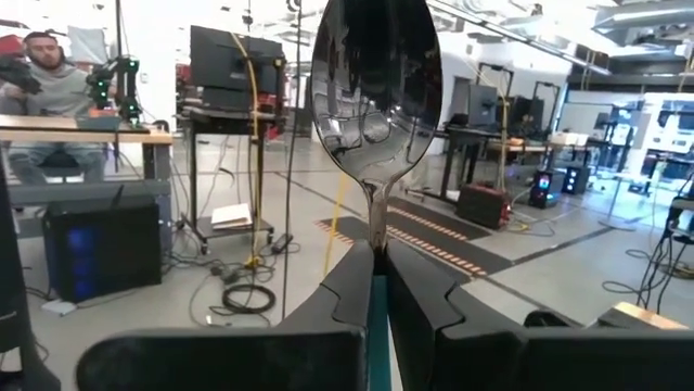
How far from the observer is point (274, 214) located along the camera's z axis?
3.057m

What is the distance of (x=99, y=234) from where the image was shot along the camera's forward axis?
5.542ft

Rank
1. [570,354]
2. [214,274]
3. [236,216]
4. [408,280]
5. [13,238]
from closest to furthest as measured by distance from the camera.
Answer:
[570,354] → [408,280] → [13,238] → [214,274] → [236,216]

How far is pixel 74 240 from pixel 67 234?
0.138ft

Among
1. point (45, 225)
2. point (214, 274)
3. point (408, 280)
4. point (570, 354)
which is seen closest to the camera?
point (570, 354)

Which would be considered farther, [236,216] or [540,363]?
[236,216]

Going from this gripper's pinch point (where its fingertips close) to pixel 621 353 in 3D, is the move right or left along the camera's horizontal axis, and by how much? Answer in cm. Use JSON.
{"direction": "right", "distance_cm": 1.8}

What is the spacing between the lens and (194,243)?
8.045ft

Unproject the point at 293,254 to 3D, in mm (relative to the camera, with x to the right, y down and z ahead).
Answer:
(-399, 394, 2483)

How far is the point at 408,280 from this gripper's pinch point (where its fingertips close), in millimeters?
32

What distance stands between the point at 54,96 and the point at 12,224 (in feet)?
4.911

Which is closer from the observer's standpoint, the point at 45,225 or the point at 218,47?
the point at 45,225

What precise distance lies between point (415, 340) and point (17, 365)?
5.304ft

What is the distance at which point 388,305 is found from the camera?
96 millimetres

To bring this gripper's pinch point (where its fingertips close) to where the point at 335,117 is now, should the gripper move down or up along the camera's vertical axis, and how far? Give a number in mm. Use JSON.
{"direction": "up", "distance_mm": 41}

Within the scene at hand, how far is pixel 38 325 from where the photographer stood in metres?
1.536

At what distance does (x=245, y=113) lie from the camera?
92.80 inches

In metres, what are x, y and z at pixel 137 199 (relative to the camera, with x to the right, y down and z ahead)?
(-1.104, 0.003, 1.812)

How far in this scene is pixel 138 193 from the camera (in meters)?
1.843

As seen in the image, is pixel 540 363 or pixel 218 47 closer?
pixel 540 363

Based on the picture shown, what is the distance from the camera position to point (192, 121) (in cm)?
234.1

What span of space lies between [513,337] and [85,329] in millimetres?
2000

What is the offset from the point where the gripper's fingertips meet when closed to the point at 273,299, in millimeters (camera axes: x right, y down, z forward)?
(-426, 529, 1809)

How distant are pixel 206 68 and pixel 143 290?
137.4cm

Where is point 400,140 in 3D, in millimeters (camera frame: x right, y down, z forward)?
(14, -16, 97)

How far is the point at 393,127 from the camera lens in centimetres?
9.7

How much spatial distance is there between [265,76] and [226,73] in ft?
0.811
